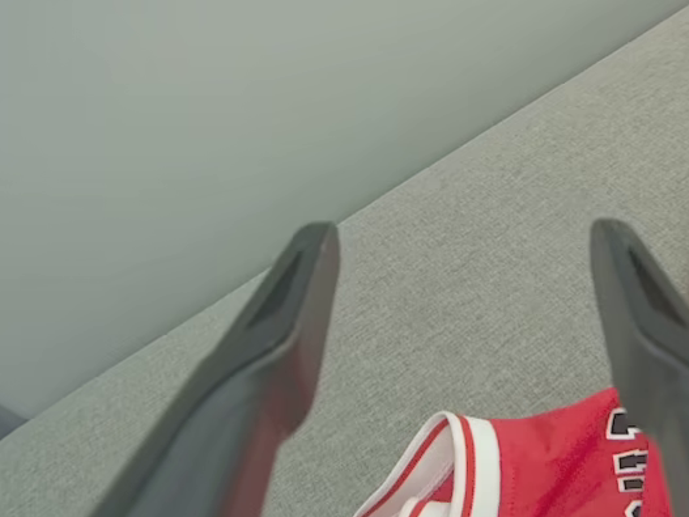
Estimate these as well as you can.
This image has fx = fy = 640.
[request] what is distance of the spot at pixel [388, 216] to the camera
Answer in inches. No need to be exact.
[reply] approximately 16 in
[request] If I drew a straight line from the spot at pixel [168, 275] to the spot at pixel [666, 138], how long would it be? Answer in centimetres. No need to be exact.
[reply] approximately 48 cm
